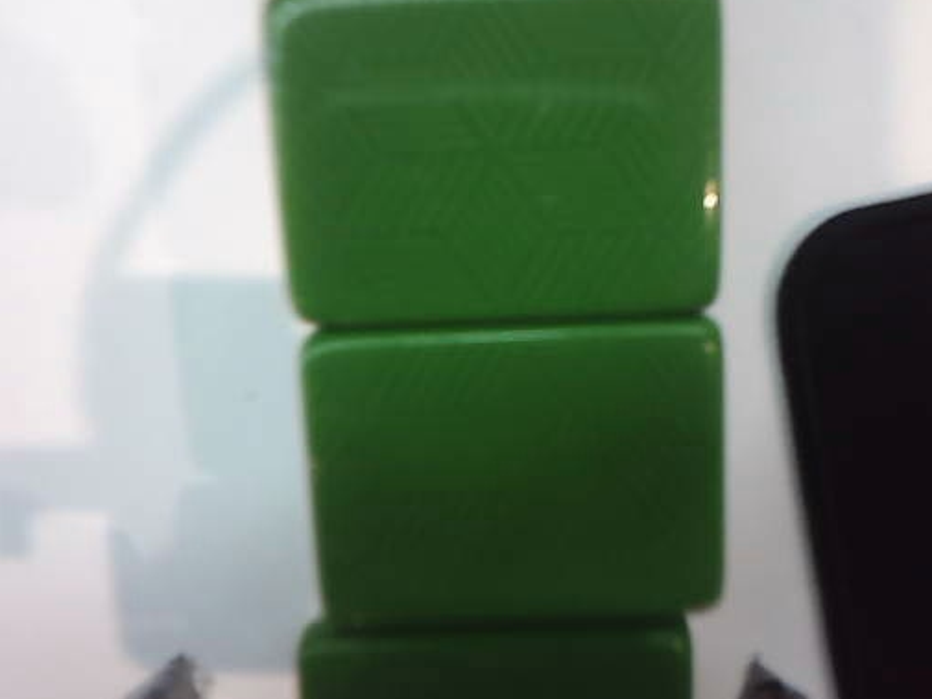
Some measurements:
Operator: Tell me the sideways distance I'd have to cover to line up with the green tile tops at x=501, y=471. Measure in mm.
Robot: About 5 mm right, I think.
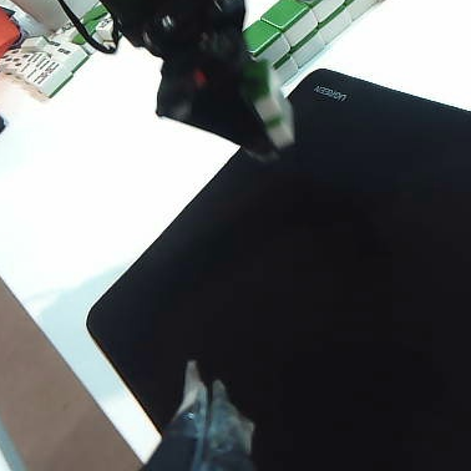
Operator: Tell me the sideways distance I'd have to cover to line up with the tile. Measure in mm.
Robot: About 13 mm right, I think.
